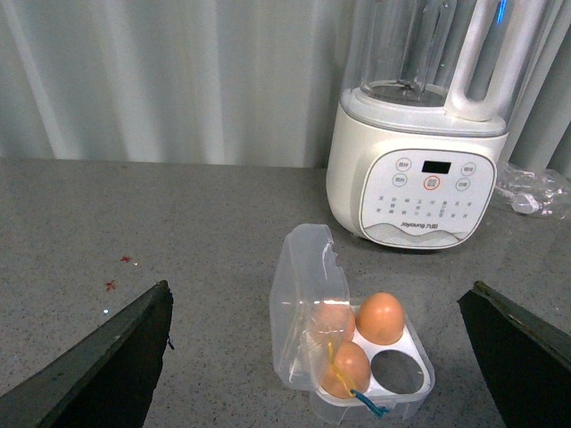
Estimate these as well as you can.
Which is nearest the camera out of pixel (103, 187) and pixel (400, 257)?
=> pixel (400, 257)
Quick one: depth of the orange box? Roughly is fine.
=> not in the image
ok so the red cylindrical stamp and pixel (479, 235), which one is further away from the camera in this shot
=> not in this picture
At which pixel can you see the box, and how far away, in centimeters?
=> (409, 342), 31cm
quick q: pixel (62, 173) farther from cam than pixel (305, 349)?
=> yes
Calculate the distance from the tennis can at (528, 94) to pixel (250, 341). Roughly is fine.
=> no tennis can in this image
